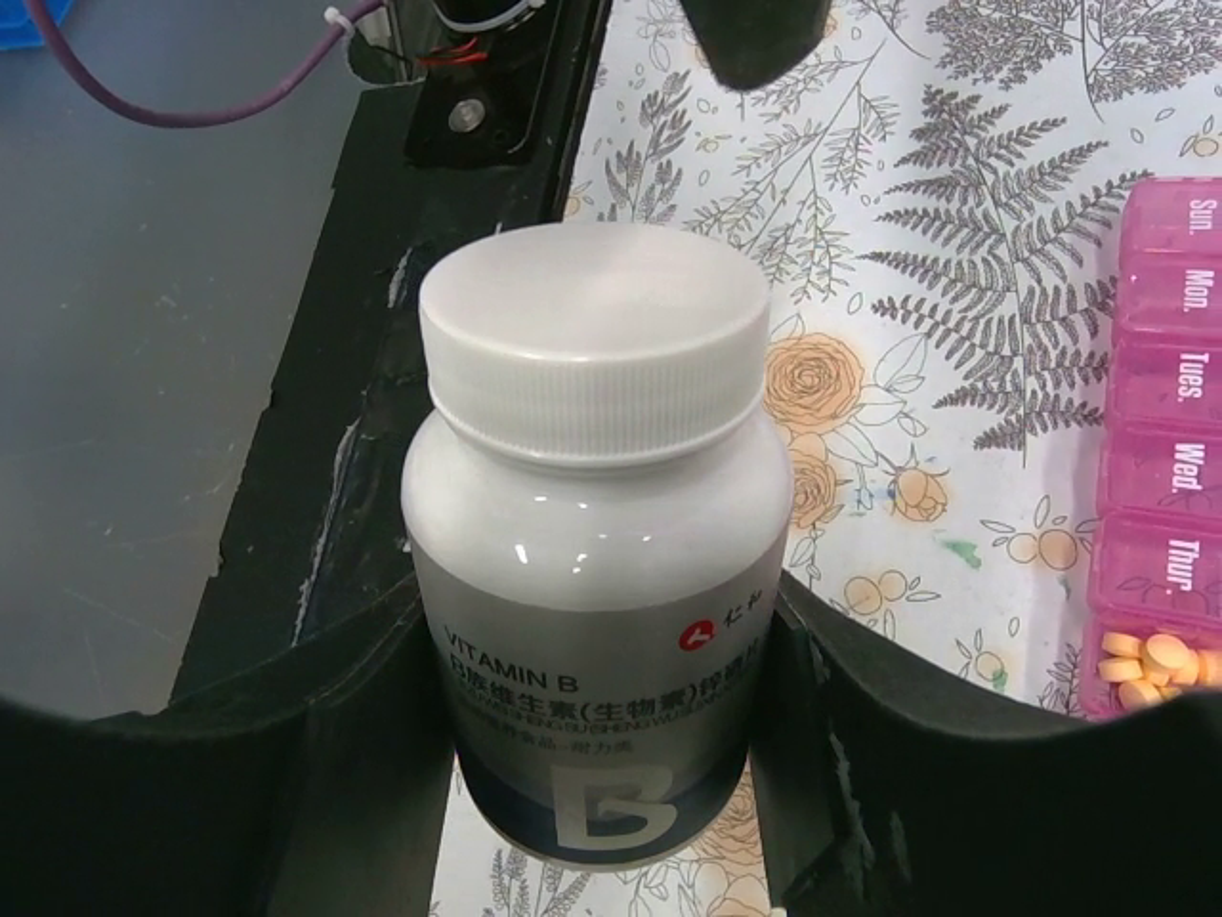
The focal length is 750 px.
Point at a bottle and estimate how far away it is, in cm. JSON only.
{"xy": [596, 535], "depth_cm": 8.0}
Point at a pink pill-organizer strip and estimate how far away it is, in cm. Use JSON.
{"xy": [1167, 459], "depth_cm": 21.1}
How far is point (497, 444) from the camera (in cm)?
7.7
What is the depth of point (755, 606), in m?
0.09
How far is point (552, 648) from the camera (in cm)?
8.5
